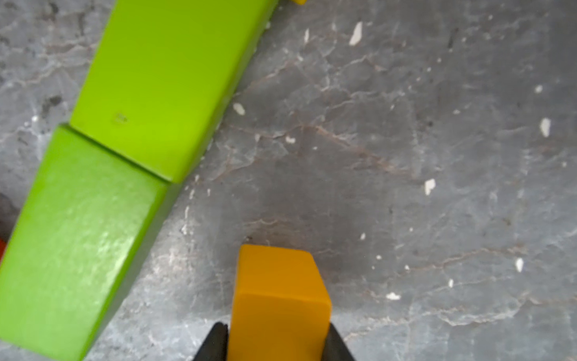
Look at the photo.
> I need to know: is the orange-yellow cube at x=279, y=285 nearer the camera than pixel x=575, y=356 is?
Yes
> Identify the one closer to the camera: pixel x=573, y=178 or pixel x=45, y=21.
Pixel x=45, y=21
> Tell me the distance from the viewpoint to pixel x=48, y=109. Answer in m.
About 0.086 m
